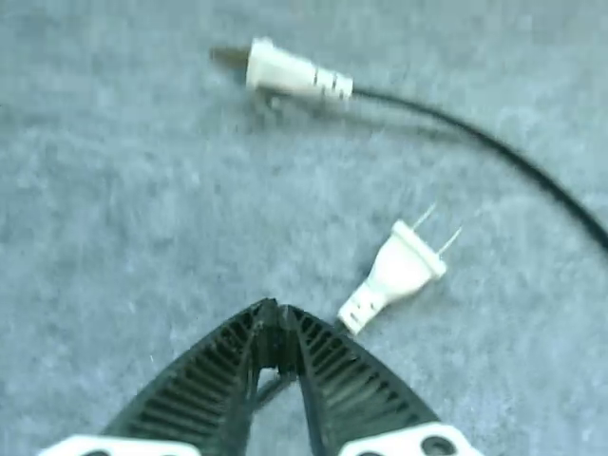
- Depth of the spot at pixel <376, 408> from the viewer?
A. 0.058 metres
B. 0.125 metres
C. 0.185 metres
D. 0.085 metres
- D. 0.085 metres
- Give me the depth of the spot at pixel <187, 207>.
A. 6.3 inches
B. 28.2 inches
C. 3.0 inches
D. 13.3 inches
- A. 6.3 inches
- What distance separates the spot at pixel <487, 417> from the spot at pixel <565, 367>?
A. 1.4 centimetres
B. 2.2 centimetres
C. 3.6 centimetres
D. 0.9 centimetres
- C. 3.6 centimetres
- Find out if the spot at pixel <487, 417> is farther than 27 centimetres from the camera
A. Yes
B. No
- B. No
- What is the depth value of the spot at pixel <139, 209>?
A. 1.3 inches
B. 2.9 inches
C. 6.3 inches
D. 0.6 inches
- C. 6.3 inches
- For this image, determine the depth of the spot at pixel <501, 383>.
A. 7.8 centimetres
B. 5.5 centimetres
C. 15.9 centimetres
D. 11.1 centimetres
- C. 15.9 centimetres
